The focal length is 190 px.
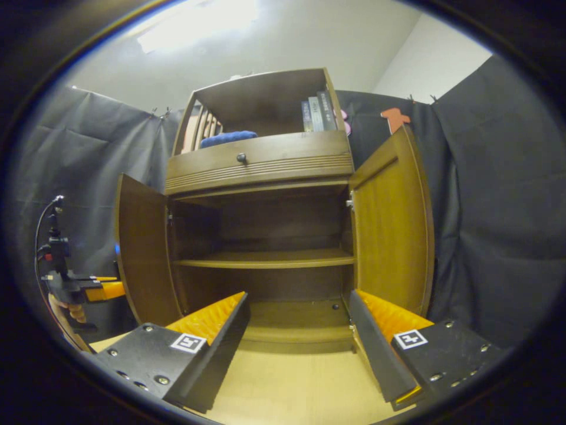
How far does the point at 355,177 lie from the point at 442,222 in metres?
0.74

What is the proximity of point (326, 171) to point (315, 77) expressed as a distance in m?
0.56

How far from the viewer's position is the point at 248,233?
0.87m

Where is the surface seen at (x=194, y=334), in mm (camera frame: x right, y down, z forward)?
(-53, 78, 79)

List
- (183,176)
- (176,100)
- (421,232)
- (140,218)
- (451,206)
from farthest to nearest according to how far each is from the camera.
1. (176,100)
2. (451,206)
3. (183,176)
4. (140,218)
5. (421,232)

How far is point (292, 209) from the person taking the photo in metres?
0.86

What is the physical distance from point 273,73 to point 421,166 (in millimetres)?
758

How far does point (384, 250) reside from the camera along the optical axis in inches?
10.84

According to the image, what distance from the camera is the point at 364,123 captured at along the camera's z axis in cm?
86.6

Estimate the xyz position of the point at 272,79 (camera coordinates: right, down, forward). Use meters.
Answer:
(-0.061, -0.644, 0.627)

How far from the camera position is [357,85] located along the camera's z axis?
183.9 centimetres

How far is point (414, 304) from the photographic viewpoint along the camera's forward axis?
0.16m

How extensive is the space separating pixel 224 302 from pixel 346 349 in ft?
1.80

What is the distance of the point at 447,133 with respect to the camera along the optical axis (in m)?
0.72

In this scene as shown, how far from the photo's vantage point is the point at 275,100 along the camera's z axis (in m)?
0.78

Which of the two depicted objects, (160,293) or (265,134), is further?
(265,134)

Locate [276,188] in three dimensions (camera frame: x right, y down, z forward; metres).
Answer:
(-0.018, -0.070, 0.477)

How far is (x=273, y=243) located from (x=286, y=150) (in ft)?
1.71

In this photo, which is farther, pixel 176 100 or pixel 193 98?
pixel 176 100

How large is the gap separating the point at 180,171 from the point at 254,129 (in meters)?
0.57

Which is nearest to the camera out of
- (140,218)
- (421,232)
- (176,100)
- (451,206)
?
(421,232)

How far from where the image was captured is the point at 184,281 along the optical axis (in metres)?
0.54
